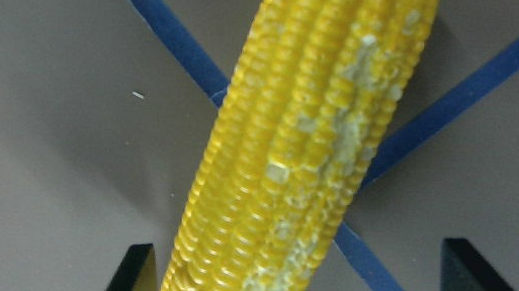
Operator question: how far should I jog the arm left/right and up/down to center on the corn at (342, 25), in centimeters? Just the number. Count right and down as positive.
1.0, -7.6
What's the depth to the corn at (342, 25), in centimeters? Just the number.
12.6
